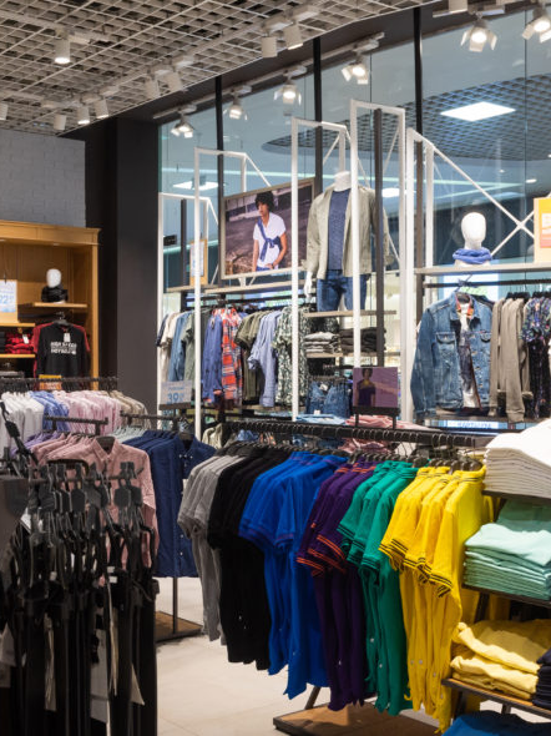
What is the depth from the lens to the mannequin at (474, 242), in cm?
594.1
